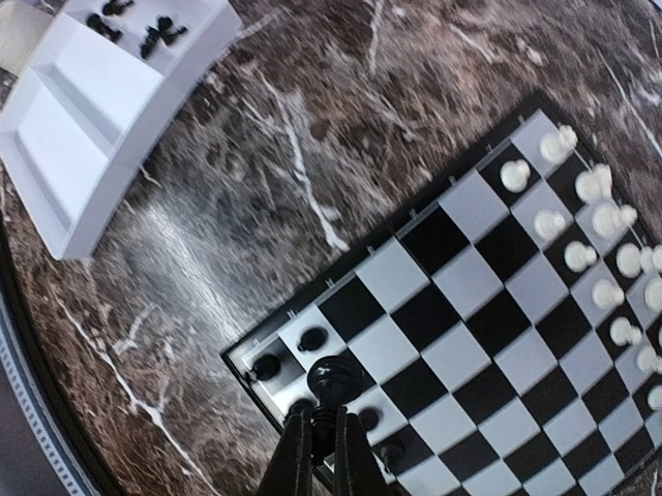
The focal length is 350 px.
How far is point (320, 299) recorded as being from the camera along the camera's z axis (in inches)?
8.49

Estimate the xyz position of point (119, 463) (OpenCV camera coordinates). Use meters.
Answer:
(-0.204, 0.217, 0.273)

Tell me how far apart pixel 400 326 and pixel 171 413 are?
8.02 inches

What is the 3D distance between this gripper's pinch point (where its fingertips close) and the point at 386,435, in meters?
0.132

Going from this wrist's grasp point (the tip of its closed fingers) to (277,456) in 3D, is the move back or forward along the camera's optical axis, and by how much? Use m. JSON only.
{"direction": "back", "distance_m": 0.023}

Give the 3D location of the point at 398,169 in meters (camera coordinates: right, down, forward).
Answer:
(0.050, -0.051, 0.223)

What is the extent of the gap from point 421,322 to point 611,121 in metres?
0.205

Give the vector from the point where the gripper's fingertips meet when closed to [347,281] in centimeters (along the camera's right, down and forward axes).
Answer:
(1.5, -3.2, 11.8)

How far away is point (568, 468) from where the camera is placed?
16.8 cm

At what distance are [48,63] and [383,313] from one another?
0.488 m

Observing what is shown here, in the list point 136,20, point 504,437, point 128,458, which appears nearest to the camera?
point 504,437

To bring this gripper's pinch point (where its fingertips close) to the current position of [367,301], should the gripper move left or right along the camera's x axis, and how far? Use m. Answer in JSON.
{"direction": "right", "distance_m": 0.027}

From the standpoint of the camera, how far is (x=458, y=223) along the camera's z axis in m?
0.198

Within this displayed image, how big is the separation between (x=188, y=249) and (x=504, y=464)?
0.272 metres

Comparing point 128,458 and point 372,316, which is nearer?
point 372,316

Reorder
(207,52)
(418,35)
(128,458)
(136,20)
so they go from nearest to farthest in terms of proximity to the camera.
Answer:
(418,35) < (207,52) < (128,458) < (136,20)

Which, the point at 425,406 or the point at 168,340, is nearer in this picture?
the point at 425,406

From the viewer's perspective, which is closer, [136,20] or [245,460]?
[245,460]

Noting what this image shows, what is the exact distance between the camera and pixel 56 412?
298 millimetres

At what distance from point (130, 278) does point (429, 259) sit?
0.237 meters

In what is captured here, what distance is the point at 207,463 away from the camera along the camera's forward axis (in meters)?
0.248

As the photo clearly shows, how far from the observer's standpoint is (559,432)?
17.3cm

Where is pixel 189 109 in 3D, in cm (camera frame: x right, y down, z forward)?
(-10.9, -11.6, 26.5)

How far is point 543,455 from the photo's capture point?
6.86 inches

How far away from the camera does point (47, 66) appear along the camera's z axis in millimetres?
318

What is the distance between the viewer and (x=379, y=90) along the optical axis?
22.8 centimetres

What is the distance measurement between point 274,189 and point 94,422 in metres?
0.298
